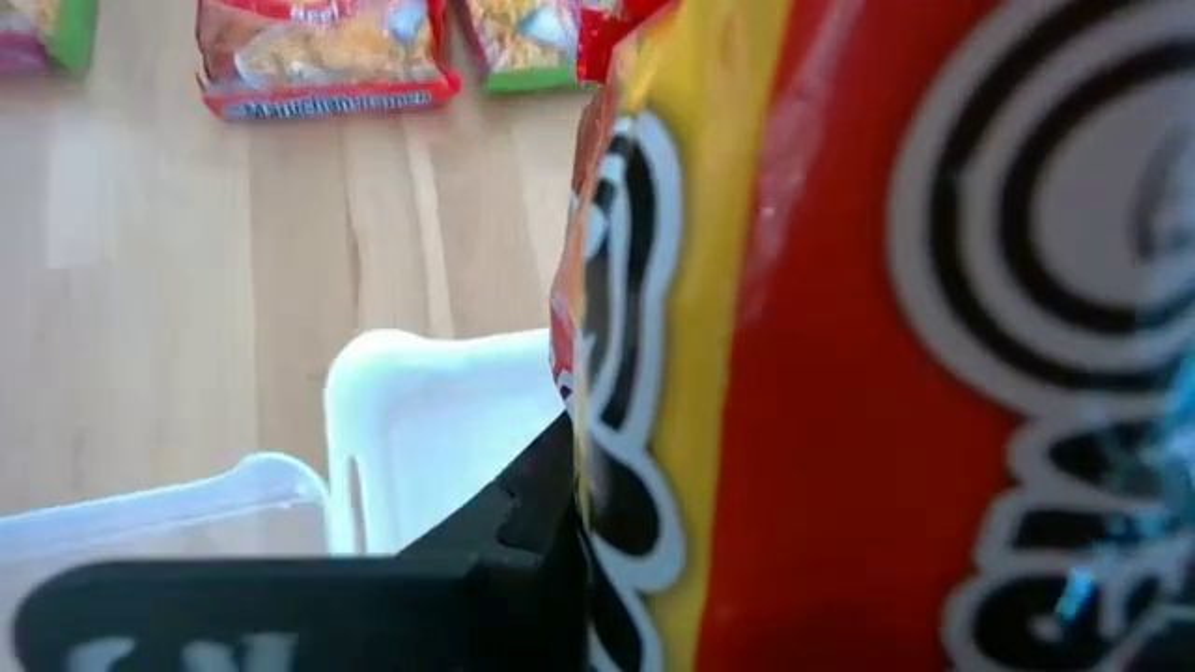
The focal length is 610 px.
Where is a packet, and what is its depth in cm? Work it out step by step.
Location: (305, 56)
Edges: (204, 59), (441, 59)
Size in the image = 441 − 204 = 237 px
Physical size ≈ 11.1 cm
Distance = focal length × physical size ÷ size in the image = 610 × 11.1 ÷ 237 = 28.6 cm
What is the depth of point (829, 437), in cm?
5.3
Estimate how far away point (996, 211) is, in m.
0.047
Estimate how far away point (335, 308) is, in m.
0.282
